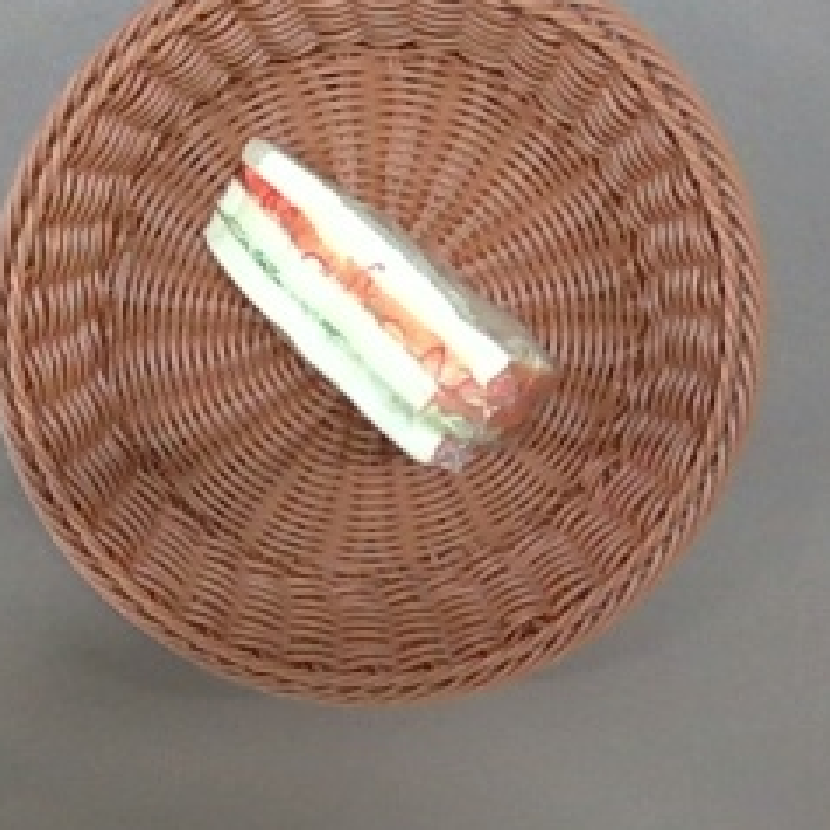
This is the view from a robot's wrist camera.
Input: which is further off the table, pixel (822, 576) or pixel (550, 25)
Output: Pixel (550, 25)
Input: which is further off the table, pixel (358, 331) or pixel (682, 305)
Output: Pixel (358, 331)
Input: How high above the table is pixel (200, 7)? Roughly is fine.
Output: 6 centimetres
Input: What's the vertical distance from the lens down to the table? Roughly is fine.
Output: 57 centimetres
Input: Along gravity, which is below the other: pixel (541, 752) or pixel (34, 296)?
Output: Pixel (541, 752)
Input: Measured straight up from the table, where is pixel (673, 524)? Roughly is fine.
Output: 6 centimetres
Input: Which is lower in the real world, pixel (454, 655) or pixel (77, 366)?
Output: Pixel (77, 366)
